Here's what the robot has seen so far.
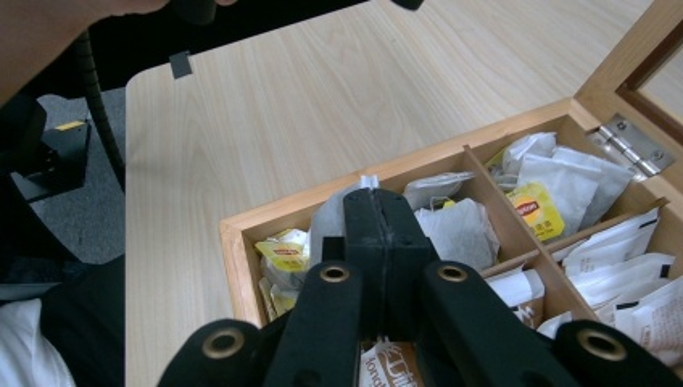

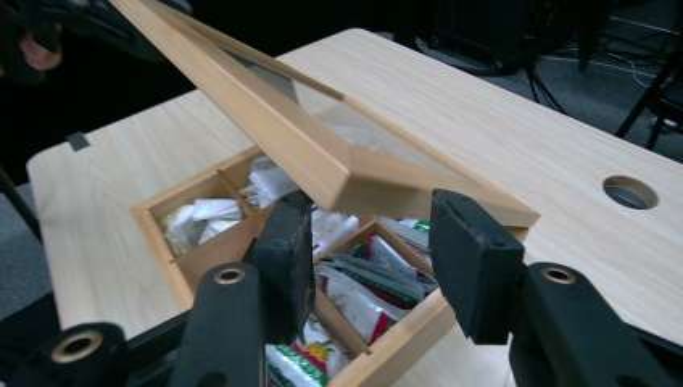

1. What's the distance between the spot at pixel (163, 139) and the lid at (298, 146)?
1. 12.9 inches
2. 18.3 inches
2
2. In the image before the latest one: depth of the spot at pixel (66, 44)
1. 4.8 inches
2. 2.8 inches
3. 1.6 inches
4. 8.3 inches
4
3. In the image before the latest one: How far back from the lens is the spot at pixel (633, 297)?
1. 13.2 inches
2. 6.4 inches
2
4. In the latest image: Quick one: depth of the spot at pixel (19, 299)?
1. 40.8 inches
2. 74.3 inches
1
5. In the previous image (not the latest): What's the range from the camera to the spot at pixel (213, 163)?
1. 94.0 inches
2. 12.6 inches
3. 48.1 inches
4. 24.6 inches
2
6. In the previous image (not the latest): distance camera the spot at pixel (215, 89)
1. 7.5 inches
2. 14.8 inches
2
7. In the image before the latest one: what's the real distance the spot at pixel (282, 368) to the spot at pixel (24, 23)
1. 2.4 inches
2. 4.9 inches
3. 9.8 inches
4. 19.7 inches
3
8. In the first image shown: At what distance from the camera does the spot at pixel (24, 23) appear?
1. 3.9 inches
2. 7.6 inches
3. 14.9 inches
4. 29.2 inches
2
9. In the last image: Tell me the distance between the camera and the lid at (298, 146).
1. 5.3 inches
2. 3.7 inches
2
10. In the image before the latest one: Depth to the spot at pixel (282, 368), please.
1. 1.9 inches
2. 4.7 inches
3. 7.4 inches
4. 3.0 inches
1
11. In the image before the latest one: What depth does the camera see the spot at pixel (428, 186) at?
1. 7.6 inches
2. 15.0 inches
1
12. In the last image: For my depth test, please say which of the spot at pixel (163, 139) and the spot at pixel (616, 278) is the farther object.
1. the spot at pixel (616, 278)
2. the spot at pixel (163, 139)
2
